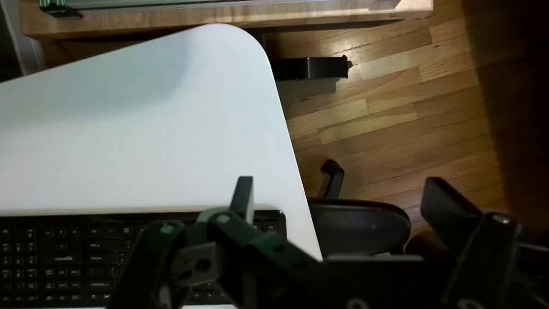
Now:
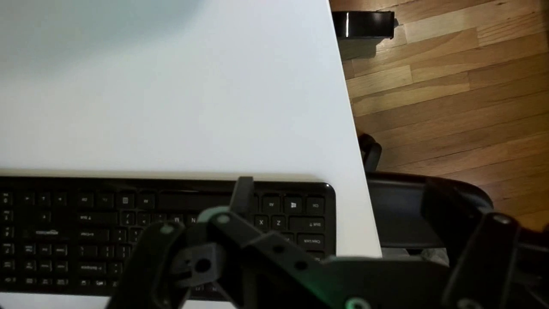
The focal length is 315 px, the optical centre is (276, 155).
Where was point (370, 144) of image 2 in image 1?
[334, 168]
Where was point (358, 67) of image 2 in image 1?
[322, 101]
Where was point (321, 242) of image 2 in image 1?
hidden
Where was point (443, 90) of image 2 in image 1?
[395, 119]
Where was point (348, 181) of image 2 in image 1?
[295, 208]
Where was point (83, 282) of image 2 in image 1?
[93, 296]
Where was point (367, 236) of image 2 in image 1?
[311, 248]
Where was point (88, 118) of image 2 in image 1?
[96, 168]
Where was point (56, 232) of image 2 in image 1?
[71, 258]
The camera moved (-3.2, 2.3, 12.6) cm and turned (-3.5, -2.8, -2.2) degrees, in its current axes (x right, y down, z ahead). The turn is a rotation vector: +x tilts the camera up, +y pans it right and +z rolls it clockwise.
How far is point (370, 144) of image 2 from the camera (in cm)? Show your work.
Same point in image 1: (334, 168)
Lens distortion: small
With the camera's turn undone = (334, 168) rotated by (3.5, 2.8, 2.2) degrees = (350, 151)
Disparity in x = 350 − 370 = -20 px
Pixels from centre = 350 − 276 = 74 px
Depth = (focal length × move right − pixels from centre × move ahead) / disparity = (315 × (-3.2) − 74 × 12.6) / (-20) = (-1008 − 932.4) / (-20) = -1940.4 / (-20) = 97.0 cm
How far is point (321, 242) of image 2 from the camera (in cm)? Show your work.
Same point in image 1: hidden, so can't triangulate
Depth by eye ≈ 34.4 cm
